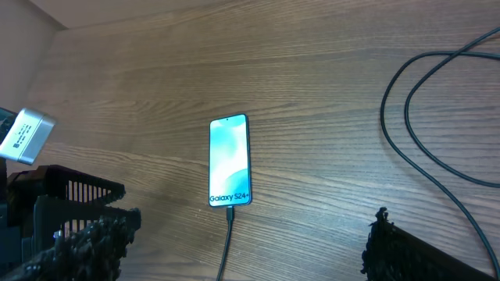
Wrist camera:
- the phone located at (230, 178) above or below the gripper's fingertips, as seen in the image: above
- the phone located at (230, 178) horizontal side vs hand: left
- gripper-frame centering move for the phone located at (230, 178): left: 3.1 cm, down: 16.4 cm
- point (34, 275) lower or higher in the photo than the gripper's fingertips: lower
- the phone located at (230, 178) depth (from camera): 42.4 cm
